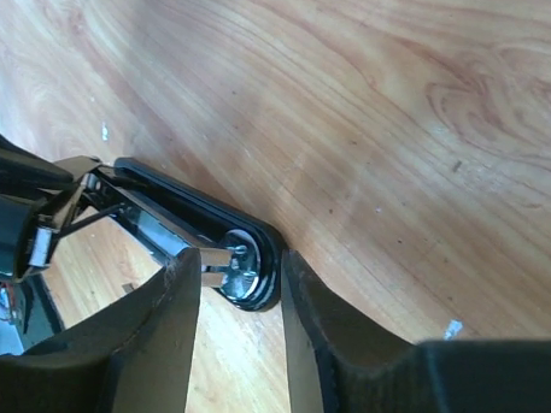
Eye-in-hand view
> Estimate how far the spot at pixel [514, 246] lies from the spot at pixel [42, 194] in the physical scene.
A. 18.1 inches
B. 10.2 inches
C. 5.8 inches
C
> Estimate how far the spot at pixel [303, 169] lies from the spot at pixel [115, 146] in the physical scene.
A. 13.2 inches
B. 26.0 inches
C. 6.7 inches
C
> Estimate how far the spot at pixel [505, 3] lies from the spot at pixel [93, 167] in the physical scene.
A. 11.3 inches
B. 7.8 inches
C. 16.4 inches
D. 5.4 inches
B
